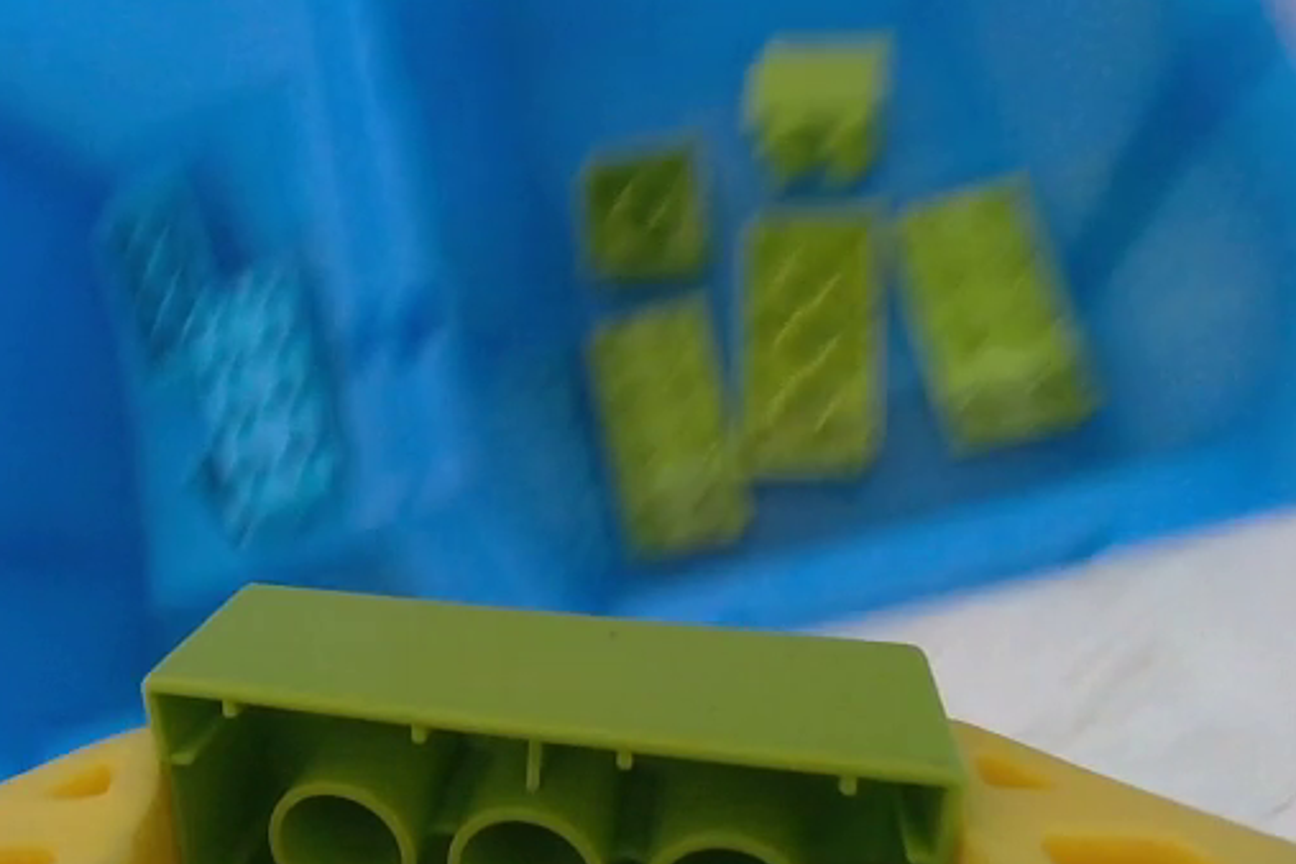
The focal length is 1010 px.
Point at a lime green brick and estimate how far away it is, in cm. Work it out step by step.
Position in the image: (990, 315)
Edges: (955, 195), (1029, 440)
Span in pixels = √((1029 - 955)² + (440 - 195)²) = 256 px
True span ≈ 6.4 cm
Distance = focal length · true span / span in pixels = 1010 · 6.4 / 256 = 25.2 cm
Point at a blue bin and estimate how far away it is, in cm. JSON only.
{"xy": [377, 11], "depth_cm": 20.4}
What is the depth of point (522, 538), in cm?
18.5
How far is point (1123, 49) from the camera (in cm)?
18.7
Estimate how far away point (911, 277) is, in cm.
25.3
